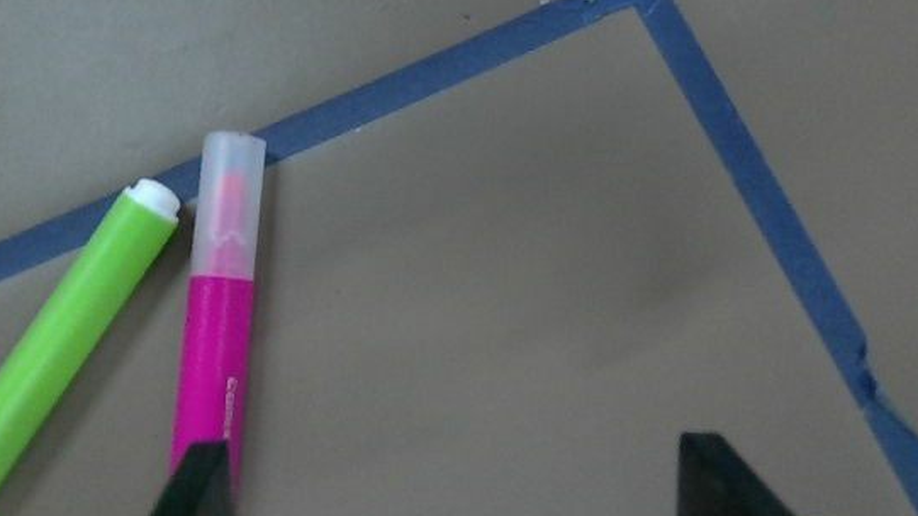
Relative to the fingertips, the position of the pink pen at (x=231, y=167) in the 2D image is higher.
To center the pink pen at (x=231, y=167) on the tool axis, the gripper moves 51mm left and 56mm up.
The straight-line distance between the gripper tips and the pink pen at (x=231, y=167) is 85mm.
